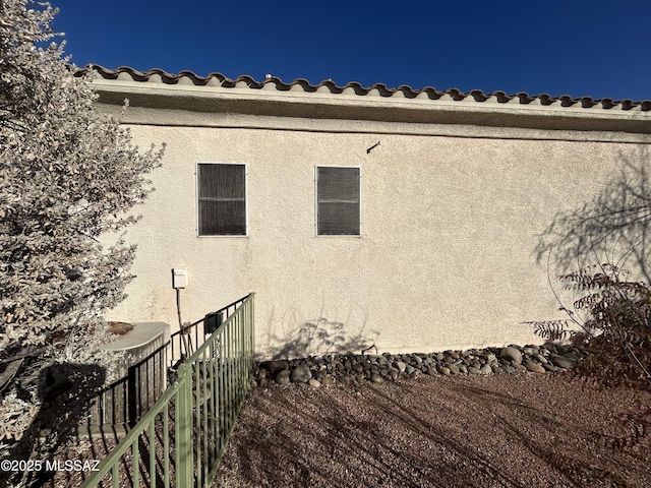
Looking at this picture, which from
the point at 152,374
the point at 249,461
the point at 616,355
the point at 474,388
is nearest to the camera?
the point at 616,355

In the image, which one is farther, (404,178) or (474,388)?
(404,178)

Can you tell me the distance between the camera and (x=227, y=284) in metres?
4.38

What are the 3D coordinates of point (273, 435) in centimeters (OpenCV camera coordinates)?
(-50, 183, 295)

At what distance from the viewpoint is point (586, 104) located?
4.56m

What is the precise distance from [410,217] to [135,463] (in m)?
4.23

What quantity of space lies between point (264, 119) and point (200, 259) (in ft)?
7.06

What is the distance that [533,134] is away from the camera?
482cm

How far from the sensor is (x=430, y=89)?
422 centimetres

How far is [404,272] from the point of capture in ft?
15.4

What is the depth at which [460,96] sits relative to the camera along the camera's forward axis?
4.32 meters

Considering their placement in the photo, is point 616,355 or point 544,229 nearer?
point 616,355

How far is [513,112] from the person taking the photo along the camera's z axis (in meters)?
4.51

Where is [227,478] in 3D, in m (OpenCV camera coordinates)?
(-0.77, 1.84, 2.43)

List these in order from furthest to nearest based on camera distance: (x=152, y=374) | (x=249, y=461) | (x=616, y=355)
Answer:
(x=152, y=374)
(x=249, y=461)
(x=616, y=355)

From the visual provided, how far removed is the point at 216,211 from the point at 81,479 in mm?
3021

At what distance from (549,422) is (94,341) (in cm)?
429

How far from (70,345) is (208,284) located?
6.78 feet

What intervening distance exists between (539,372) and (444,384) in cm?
148

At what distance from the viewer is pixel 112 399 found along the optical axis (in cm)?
292

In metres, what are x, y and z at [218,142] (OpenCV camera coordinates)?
(-1.49, -1.41, 4.29)

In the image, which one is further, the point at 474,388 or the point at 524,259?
the point at 524,259

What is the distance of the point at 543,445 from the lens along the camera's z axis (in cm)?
280
